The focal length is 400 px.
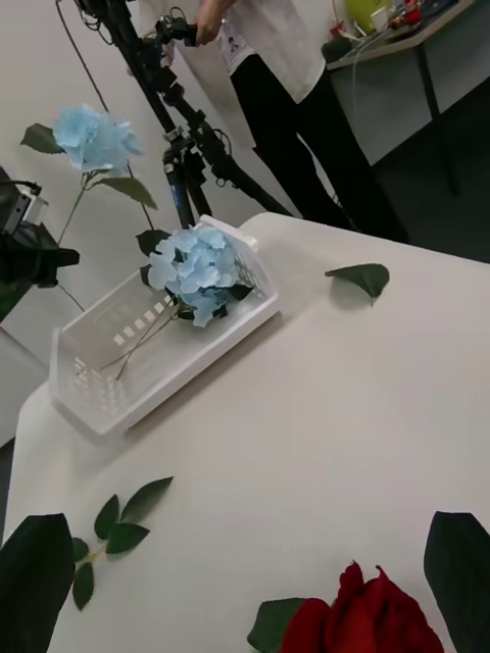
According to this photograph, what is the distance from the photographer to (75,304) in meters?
2.147

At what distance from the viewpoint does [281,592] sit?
32.7 cm

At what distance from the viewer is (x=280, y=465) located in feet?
1.371

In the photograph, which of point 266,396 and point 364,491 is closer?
point 364,491

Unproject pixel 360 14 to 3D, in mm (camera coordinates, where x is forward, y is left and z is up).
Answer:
(1956, -596, 1547)

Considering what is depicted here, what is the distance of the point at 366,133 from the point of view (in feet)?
7.822

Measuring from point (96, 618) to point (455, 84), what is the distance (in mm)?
3035

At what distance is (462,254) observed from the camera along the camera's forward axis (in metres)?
1.567

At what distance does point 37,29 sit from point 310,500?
7.041 feet

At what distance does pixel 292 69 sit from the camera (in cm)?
121.9

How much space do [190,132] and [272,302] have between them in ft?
1.967

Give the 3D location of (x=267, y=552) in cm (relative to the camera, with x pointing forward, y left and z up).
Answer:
(35.7, -2.5, -20.1)

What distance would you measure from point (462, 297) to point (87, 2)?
97.2cm

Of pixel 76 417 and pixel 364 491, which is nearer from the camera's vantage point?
pixel 364 491

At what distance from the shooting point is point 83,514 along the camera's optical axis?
0.519 m

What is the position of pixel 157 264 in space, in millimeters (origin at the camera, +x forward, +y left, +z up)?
(618, 127, 97)

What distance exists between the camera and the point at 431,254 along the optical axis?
0.532 m

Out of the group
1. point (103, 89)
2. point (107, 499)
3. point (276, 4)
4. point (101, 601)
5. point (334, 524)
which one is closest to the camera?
point (334, 524)

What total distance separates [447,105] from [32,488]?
2.925m

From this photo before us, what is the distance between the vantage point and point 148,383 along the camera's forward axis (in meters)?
0.655

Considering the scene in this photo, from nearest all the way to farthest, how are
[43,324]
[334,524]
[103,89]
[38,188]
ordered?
[334,524]
[38,188]
[103,89]
[43,324]

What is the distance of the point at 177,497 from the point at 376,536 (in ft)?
0.756

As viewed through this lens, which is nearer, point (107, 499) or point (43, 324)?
point (107, 499)
